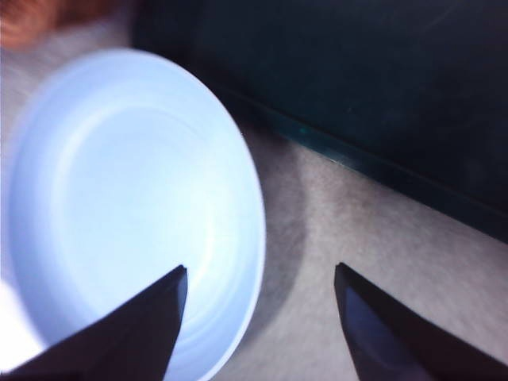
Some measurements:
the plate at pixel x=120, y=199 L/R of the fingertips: Left.
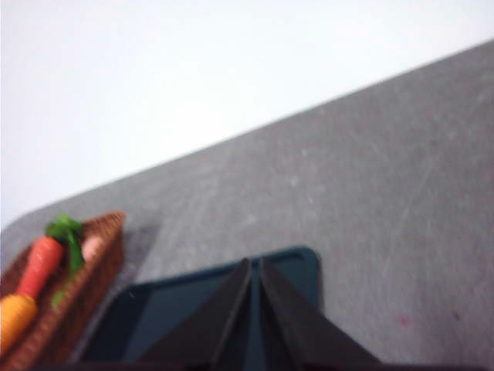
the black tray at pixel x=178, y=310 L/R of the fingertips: Left.
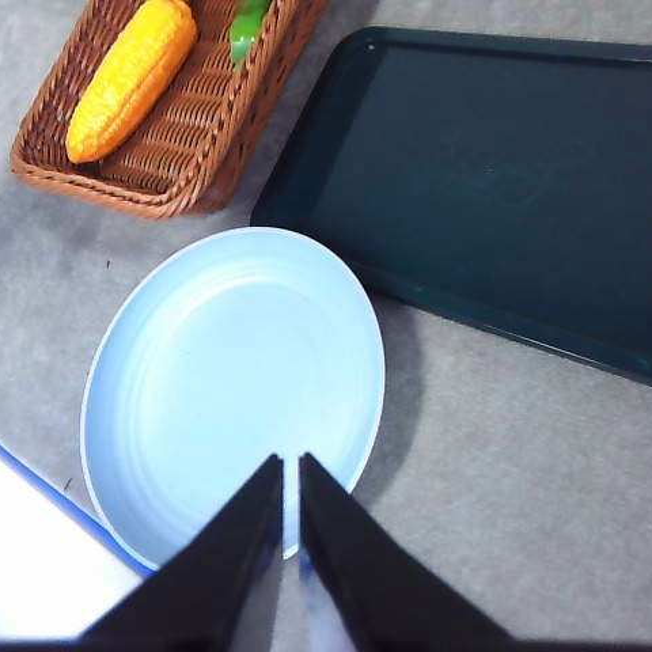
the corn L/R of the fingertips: Left.
